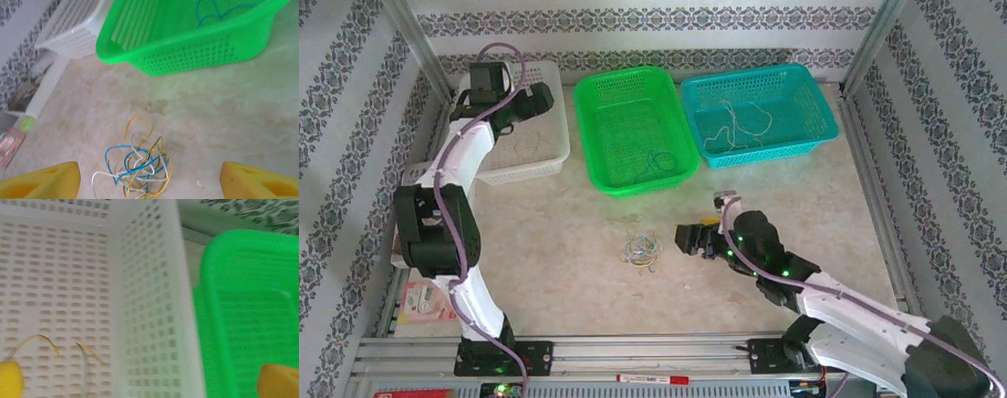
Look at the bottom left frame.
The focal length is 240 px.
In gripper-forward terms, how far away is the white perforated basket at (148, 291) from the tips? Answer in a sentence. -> Only counting the approach direction, the white perforated basket at (148, 291) is forward of the fingertip plane by 5.6 inches.
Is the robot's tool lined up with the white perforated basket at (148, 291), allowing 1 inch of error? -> no
